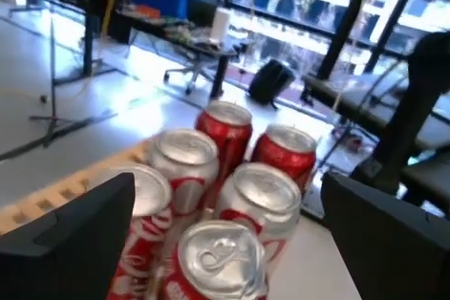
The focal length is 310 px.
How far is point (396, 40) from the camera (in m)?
2.609
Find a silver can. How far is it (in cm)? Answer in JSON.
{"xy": [261, 198], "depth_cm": 22.6}
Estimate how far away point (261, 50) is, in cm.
342.5
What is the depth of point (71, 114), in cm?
241.7
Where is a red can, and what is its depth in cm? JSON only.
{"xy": [225, 118], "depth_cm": 32.3}
